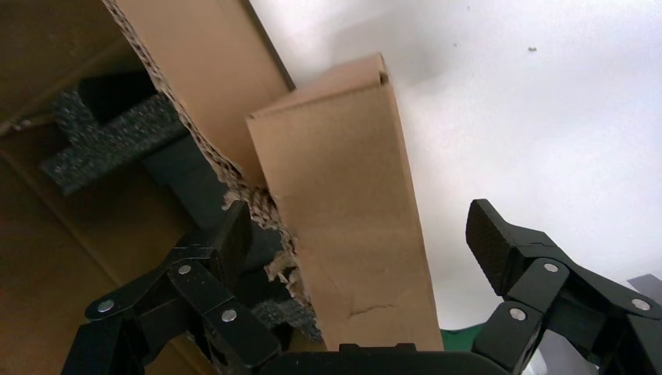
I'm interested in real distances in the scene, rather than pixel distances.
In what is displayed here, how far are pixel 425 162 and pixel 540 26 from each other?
16.7 cm

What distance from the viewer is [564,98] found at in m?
0.344

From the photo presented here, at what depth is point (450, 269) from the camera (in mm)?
461

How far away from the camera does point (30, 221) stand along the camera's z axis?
35.0cm

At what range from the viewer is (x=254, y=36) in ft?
1.037

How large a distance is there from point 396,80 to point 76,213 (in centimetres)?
38.1

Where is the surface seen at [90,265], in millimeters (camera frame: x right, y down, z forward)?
(-275, 84, 384)

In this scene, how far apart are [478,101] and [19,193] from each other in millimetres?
484

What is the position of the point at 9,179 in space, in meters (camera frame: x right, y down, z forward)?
(-0.328, -0.012, 0.343)

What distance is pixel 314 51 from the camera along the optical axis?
335mm

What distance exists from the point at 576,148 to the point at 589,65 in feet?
0.291

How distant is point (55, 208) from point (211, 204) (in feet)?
0.533

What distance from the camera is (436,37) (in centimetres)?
32.3

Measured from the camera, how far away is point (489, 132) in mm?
366

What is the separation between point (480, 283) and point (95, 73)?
518 mm

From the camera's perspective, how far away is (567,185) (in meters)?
0.391

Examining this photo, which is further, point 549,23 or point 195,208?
point 195,208

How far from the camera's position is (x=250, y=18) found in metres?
0.325

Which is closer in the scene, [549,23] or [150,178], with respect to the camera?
[549,23]

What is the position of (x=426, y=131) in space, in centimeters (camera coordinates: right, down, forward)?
(10.3, -6.5, 36.9)
